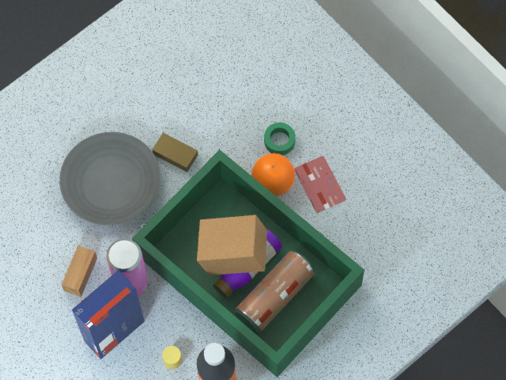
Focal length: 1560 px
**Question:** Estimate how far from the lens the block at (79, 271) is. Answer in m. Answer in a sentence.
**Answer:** The camera is 2.43 m from the block at (79, 271).

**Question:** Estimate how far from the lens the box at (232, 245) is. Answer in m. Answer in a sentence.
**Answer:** The camera is 2.36 m from the box at (232, 245).

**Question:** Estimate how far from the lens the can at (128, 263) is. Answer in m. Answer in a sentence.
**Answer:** The camera is 2.33 m from the can at (128, 263).

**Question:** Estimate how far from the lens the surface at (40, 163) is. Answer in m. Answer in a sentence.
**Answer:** The camera is 2.54 m from the surface at (40, 163).

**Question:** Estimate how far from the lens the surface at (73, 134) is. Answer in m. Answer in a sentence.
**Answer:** The camera is 2.56 m from the surface at (73, 134).

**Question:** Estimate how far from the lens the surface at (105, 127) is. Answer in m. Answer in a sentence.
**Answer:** The camera is 2.56 m from the surface at (105, 127).

